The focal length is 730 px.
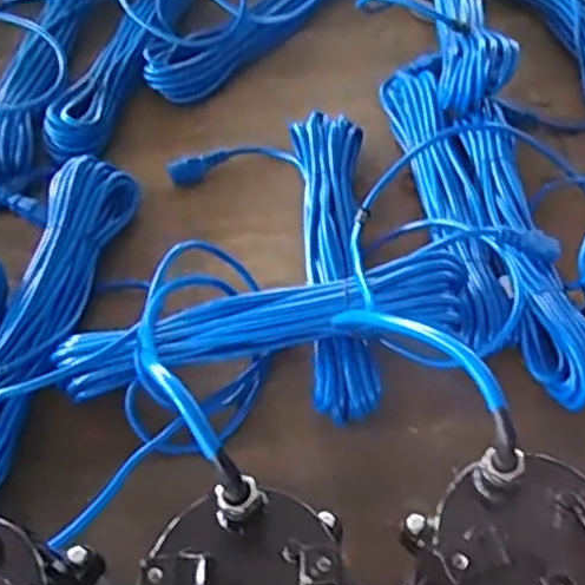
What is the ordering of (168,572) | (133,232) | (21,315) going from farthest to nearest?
(133,232)
(21,315)
(168,572)

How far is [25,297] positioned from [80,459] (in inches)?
6.16

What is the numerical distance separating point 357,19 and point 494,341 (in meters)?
0.535

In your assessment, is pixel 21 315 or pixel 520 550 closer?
pixel 520 550

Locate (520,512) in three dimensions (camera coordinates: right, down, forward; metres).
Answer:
(0.105, 0.101, 0.324)

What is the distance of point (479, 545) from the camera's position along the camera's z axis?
30.5 cm

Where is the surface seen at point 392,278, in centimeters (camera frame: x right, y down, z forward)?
(7.9, -1.1, 57.2)

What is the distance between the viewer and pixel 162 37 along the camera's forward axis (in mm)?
875

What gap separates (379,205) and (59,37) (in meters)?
0.446

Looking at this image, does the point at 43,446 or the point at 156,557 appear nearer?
the point at 156,557

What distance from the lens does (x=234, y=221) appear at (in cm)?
76.5

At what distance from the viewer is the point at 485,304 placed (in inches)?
24.42

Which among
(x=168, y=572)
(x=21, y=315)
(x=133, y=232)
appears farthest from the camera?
(x=133, y=232)

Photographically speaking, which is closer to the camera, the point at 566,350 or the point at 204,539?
the point at 204,539

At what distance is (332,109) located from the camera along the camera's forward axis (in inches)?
33.70

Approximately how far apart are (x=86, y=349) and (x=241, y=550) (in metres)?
0.341

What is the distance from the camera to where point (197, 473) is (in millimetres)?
616

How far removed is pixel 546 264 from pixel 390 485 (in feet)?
0.770

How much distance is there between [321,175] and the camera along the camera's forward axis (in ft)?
2.384

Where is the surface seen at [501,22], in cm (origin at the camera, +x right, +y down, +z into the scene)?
(26.8, -34.5, 92.2)

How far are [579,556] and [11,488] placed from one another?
1.481 ft

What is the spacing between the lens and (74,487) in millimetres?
585

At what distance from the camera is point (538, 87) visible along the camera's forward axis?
0.876 m
